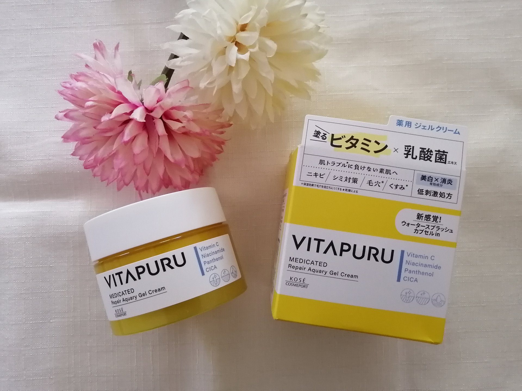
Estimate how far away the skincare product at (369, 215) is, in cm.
21.2
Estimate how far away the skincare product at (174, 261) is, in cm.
21.3
